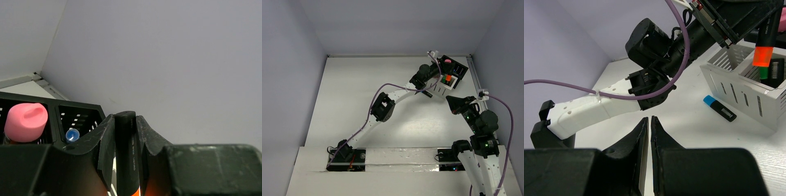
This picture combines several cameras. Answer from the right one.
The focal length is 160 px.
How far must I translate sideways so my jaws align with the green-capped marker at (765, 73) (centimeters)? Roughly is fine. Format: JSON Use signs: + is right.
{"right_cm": 23}
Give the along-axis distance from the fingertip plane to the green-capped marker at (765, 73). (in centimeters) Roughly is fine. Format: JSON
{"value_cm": 16}
